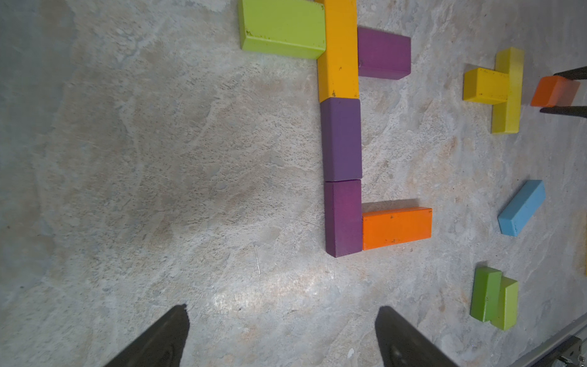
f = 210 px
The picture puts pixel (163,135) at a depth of 0.129 m.
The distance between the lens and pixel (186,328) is 0.086 m.
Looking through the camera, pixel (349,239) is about 0.173 m away.
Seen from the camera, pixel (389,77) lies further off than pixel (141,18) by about 0.073 m.
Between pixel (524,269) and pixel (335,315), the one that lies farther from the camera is pixel (524,269).
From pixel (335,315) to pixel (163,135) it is 0.192 m.
